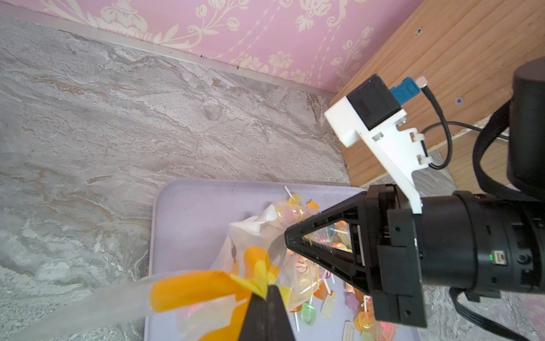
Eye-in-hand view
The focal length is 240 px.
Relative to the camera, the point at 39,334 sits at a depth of 0.203 metres.
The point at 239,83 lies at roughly 0.437 metres from the camera.
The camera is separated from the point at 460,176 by 0.642 metres.
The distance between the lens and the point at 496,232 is 0.142 metres.
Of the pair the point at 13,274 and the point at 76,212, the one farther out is the point at 76,212.
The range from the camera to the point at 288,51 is 0.468 metres.
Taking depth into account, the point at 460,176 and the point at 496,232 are 0.621 metres apart.
